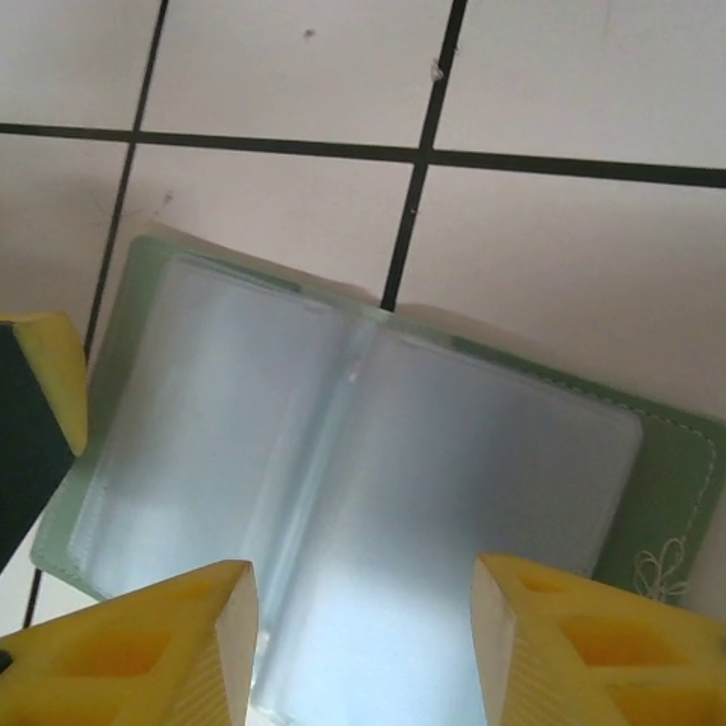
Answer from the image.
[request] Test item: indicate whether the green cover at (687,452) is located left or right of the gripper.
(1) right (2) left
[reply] 1
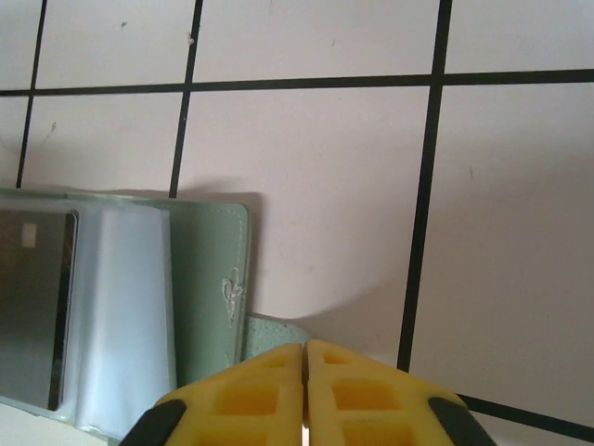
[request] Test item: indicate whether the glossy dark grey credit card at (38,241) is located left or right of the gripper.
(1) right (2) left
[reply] 2
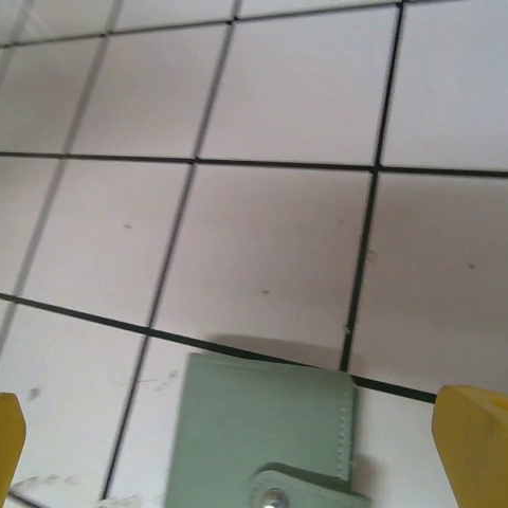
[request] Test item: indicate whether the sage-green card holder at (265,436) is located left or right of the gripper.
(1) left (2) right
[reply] 2
